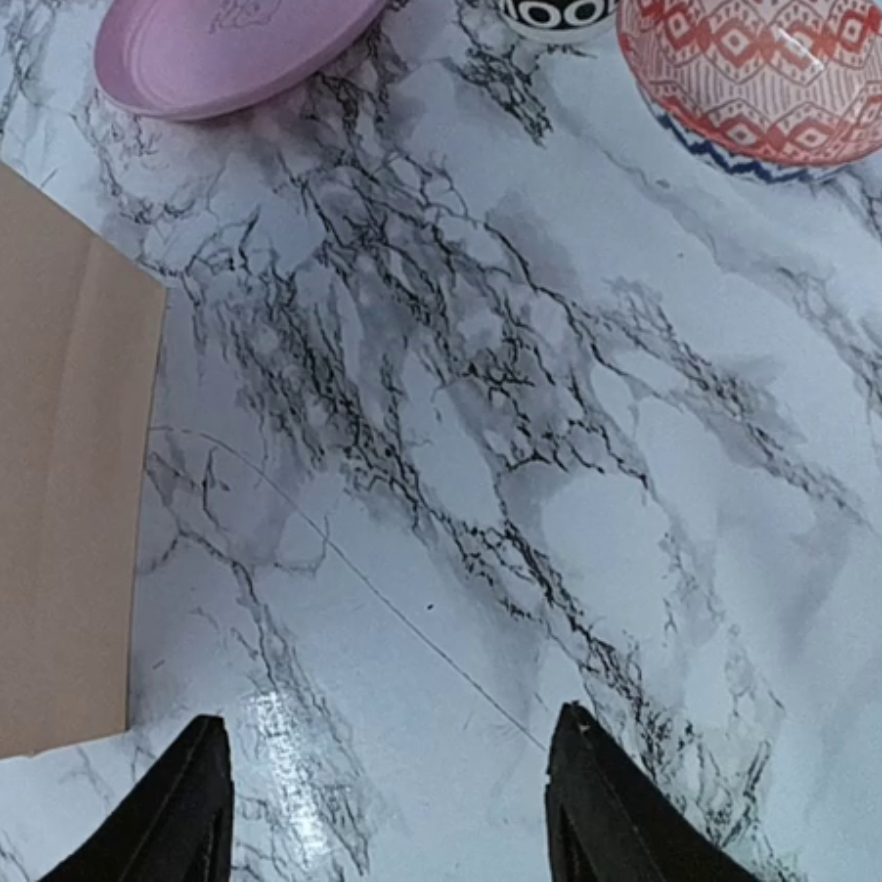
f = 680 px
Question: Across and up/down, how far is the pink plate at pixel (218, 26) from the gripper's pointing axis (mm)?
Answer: Aligning the claw with the pink plate at pixel (218, 26) in gripper coordinates takes 96 mm left and 138 mm up.

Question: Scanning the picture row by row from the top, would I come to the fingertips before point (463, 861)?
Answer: Yep.

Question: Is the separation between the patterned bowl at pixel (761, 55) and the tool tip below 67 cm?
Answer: Yep.

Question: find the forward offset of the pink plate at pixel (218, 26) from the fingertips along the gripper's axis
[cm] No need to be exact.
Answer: Close to 35 cm.

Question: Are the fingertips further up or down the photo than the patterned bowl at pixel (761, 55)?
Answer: The fingertips are further down in the photo.

